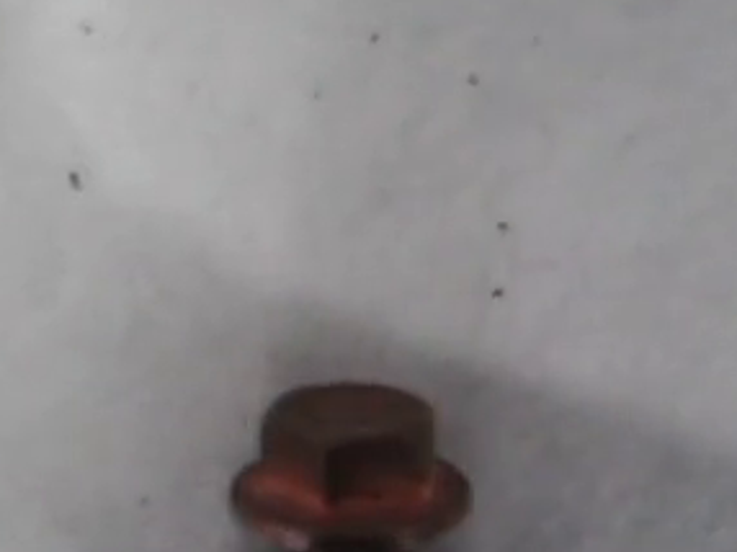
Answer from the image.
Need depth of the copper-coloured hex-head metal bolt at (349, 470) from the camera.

10.6 cm

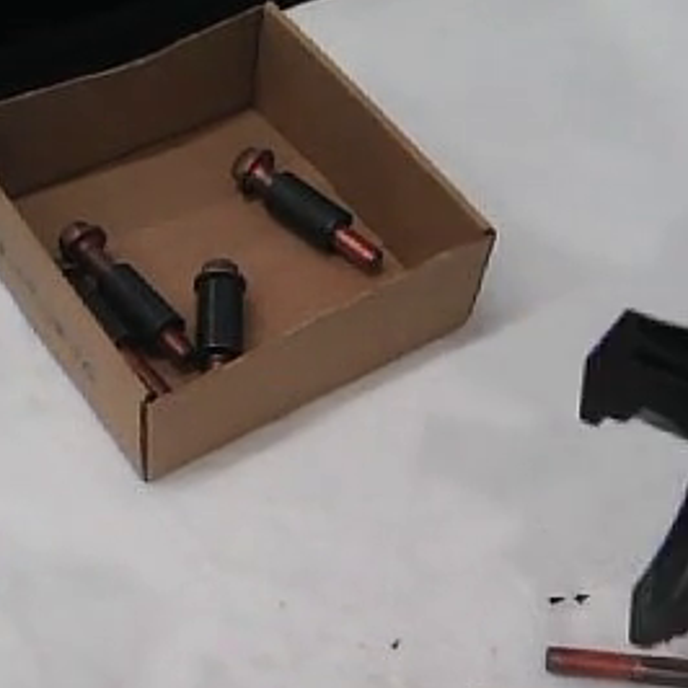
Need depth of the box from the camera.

52.9 cm

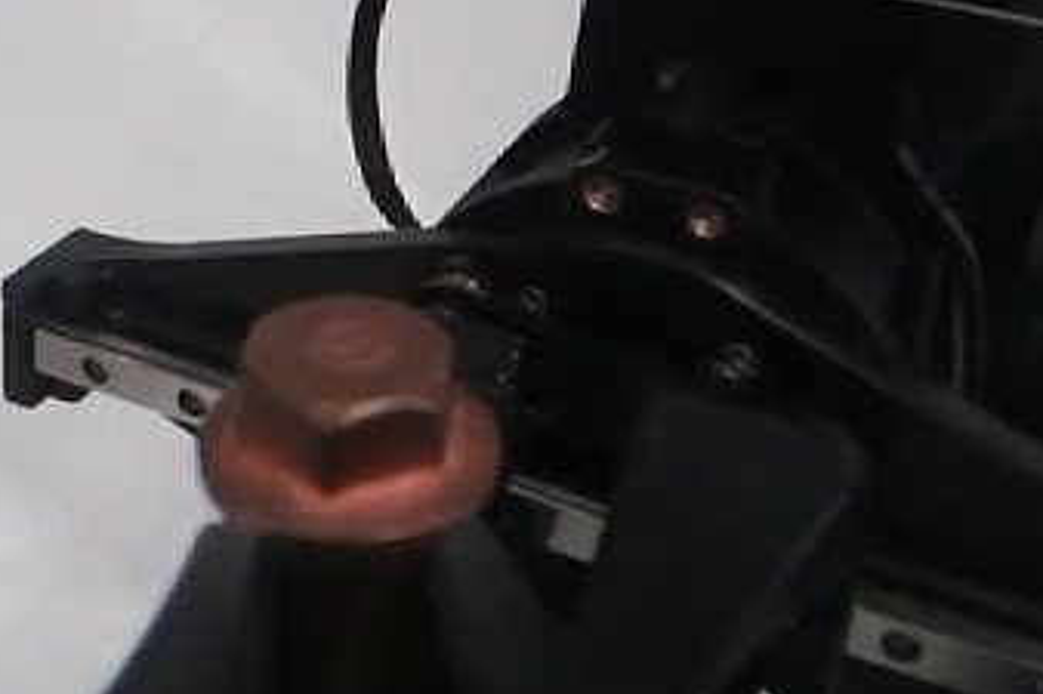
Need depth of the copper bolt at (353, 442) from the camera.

8.9 cm

